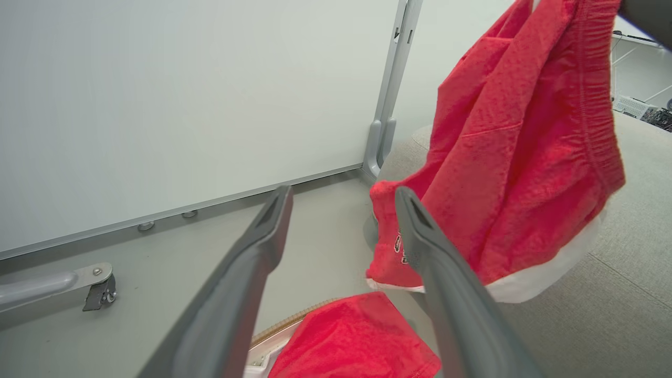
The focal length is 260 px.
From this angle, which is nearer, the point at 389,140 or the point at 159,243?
the point at 159,243

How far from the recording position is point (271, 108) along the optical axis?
0.608 m

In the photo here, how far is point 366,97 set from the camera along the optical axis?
2.461 ft

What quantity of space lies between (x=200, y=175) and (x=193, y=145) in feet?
0.271

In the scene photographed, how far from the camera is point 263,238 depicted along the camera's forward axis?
0.078 metres

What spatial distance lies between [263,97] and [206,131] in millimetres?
146

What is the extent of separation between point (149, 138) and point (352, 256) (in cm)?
53.2

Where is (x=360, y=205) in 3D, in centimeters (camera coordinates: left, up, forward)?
(-8.0, -8.0, 83.8)

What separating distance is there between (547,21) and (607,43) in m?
0.035

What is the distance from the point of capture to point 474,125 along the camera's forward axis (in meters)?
0.184

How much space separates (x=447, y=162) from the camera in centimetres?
20.5

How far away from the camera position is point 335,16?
569 millimetres

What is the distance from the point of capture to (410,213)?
0.092 meters

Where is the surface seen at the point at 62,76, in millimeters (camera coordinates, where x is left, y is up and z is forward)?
(436, 166, 378)

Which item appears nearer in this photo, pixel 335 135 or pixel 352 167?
pixel 335 135

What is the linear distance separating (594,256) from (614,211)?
0.305ft

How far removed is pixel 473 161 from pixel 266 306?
508 millimetres

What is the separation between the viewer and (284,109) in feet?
2.061

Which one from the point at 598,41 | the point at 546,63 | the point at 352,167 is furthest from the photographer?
the point at 352,167

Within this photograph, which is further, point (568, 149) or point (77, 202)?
point (77, 202)

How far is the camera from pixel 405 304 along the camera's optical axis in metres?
0.579

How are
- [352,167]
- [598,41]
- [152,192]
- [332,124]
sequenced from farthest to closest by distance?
[352,167]
[332,124]
[152,192]
[598,41]

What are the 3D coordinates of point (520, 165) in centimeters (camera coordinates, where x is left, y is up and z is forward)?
(-13.7, 1.1, 18.8)
